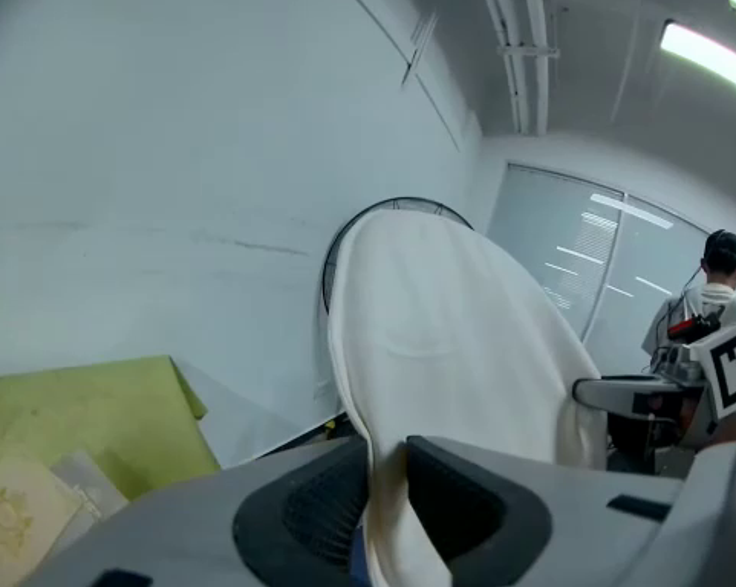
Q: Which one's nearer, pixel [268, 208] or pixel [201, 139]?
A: pixel [201, 139]
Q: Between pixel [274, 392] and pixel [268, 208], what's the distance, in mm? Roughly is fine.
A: 777 millimeters
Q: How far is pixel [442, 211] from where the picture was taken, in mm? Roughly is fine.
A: 983 millimeters
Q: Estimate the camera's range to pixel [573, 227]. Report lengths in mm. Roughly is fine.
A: 1565 millimeters
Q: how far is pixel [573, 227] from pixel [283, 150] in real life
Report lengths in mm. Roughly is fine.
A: 2218 millimeters
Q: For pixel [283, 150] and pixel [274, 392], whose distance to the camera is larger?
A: pixel [274, 392]
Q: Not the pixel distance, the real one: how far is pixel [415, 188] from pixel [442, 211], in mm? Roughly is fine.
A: 490 millimeters
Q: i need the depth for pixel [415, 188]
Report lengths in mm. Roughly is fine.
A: 1377 millimeters
